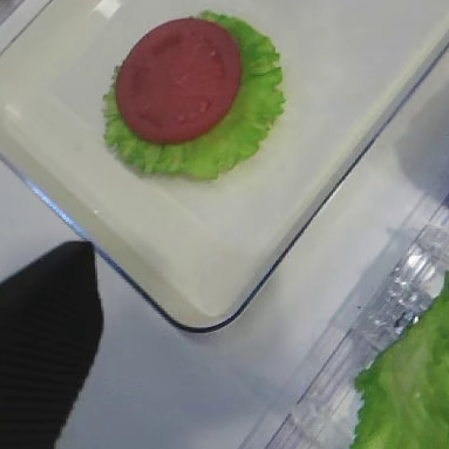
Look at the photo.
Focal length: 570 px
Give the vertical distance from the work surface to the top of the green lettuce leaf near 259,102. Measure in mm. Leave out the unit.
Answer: 28
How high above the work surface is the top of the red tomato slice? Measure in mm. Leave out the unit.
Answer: 33
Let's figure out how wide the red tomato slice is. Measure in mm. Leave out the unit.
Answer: 83
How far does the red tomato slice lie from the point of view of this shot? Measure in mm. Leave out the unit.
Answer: 352
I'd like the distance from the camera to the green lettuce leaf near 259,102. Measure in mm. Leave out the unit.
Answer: 346
